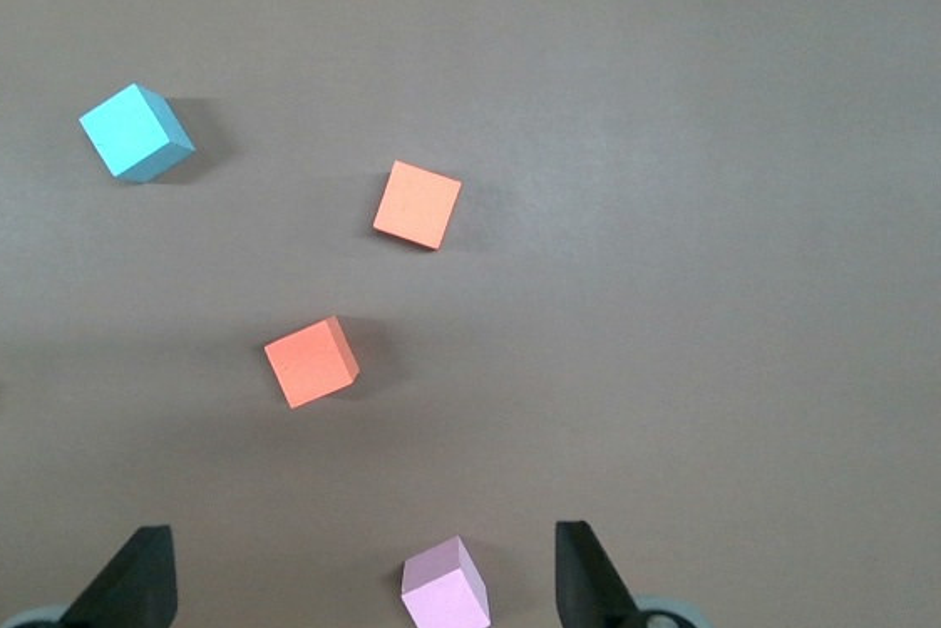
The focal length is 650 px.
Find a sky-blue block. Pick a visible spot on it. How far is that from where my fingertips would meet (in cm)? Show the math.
Where the fingertips would meet: pixel (366, 531), depth ≈ 16.4 cm
Sky-blue block: pixel (139, 138), depth ≈ 55.1 cm
Ahead = object depth - fingertip depth = 55.1 - 16.4 = 38.7 cm
Right of the fingertips ≈ -21.9 cm
Down from the fingertips ≈ -19.4 cm
Total distance = sqrt(ahead^2 + right^2 + down^2) = sqrt(38.7^2 + (-21.9)^2 + (-19.4)^2) = 48.5 cm
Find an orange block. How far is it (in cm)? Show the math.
Location: (417, 201)
Edge pixels: (383, 193), (450, 216)
Size in pixels = sqrt((450 - 383)^2 + (216 - 193)^2) = 71 px
Physical size ≈ 5.9 cm
Depth = focal length * physical size / size in pixels = 650 * 5.9 / 71 = 54.0 cm
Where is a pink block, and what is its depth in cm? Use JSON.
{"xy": [444, 593], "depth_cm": 56.7}
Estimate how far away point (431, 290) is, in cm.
61.1
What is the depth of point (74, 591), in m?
0.647
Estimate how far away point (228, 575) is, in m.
0.639
